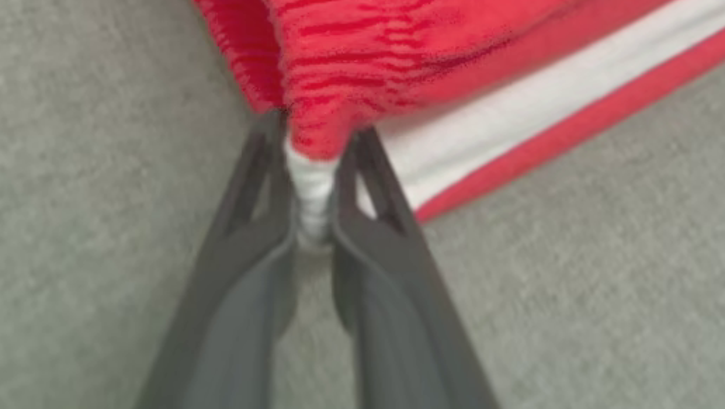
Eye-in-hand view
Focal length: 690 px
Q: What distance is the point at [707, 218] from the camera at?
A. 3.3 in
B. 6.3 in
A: B. 6.3 in
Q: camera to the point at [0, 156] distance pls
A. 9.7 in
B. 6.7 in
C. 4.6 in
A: C. 4.6 in
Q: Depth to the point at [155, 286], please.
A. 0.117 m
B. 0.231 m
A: A. 0.117 m
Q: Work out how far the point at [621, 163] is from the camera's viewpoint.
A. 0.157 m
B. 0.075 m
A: A. 0.157 m
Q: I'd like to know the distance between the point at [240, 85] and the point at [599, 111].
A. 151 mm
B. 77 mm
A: B. 77 mm
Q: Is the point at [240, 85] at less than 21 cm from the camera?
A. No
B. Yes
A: B. Yes
